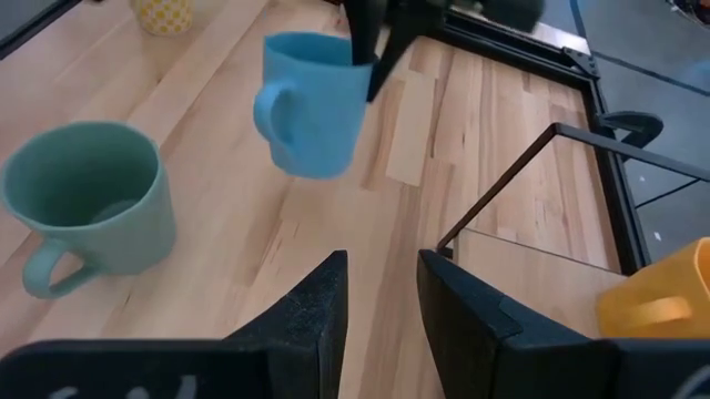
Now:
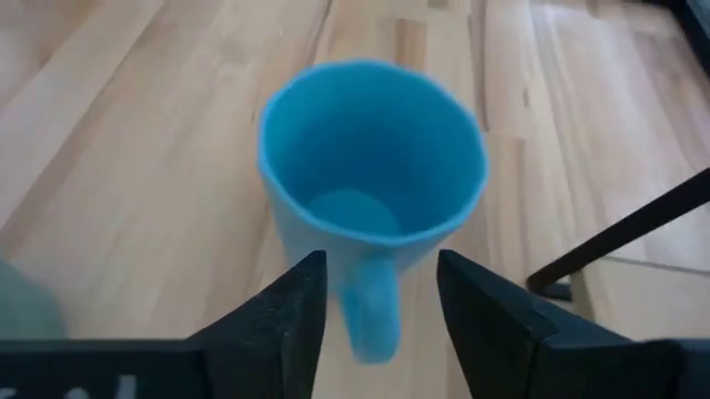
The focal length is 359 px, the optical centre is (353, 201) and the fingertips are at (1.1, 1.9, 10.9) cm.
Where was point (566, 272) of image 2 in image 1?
[451, 237]
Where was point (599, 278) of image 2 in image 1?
[466, 242]
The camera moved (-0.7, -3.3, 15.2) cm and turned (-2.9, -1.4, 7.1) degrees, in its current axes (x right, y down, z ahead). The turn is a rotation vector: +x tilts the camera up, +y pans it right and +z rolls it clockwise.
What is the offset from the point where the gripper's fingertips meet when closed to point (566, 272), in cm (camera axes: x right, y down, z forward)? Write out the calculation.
In image 1: (451, 237)
Lens distortion: small
With the camera's turn undone = (451, 237) rotated by (2.9, 1.4, -7.1) degrees = (463, 206)
Disparity in x = 463 − 566 = -103 px
Pixels from centre = 463 − 353 = 110 px
Depth = (focal length × move right − pixels from centre × move ahead) ÷ disparity = (359 × (-0.7) − 110 × 15.2) ÷ (-103) = (-251.3 − 1672) ÷ (-103) = -1923.3 ÷ (-103) = 18.7 cm
Right of the camera = (x − centre x) × depth ÷ focal length = (566 − 353) × 18.7 ÷ 359 = 11.1 cm
Down from the camera = (y − centre y) × depth ÷ focal length = (272 − 201) × 18.7 ÷ 359 = 3.7 cm
Offset = (right, down, depth) − fingertips = (11.1, 3.7, 18.7) − (1.1, 1.9, 10.9) = (10.0, 1.8, 7.8) cm
Would closing now pinch that exact spot? no
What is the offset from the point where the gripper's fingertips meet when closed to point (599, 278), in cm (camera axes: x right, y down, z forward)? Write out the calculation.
In image 1: (466, 242)
Lens distortion: small
With the camera's turn undone = (466, 242) rotated by (2.9, 1.4, -7.1) degrees = (478, 209)
Disparity in x = 478 − 599 = -121 px
Pixels from centre = 478 − 353 = 125 px
Depth = (focal length × move right − pixels from centre × move ahead) ÷ disparity = (359 × (-0.7) − 125 × 15.2) ÷ (-121) = (-251.3 − 1900) ÷ (-121) = -2151.3 ÷ (-121) = 17.8 cm
Right of the camera ≈ 12.4 cm
Down from the camera ≈ 3.9 cm
Offset = (right, down, depth) − fingertips = (12.4, 3.9, 17.8) − (1.1, 1.9, 10.9) = (11.3, 2.0, 6.9) cm
Would closing now pinch that exact spot? no
